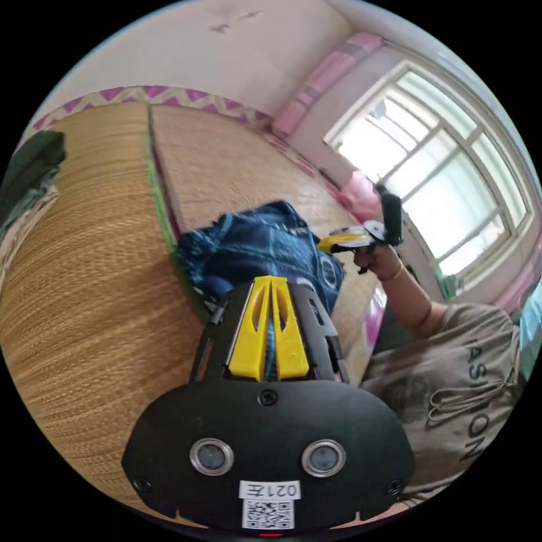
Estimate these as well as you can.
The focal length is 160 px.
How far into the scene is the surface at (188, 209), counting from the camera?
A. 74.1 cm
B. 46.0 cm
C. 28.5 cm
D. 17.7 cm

C

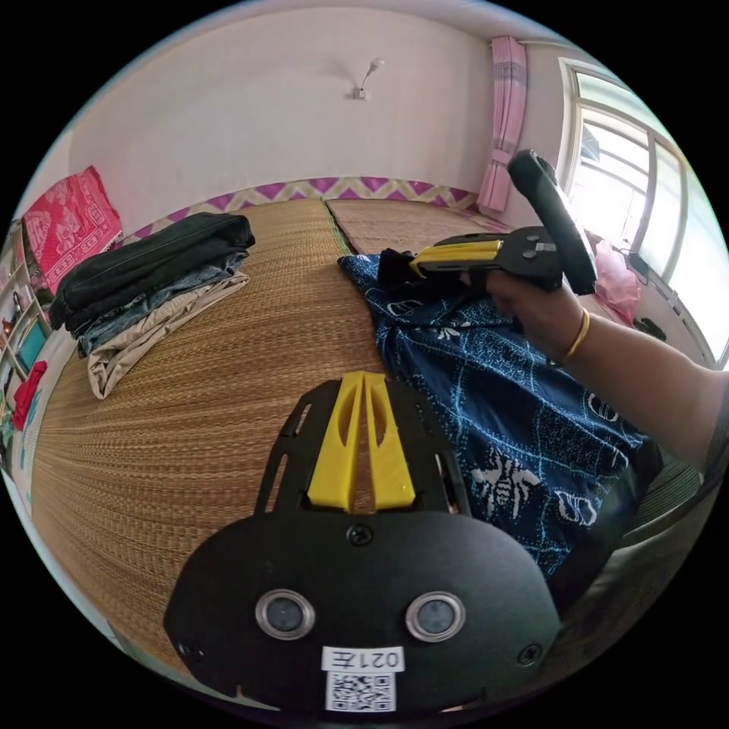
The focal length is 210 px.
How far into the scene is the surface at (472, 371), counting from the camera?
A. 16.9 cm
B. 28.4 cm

B

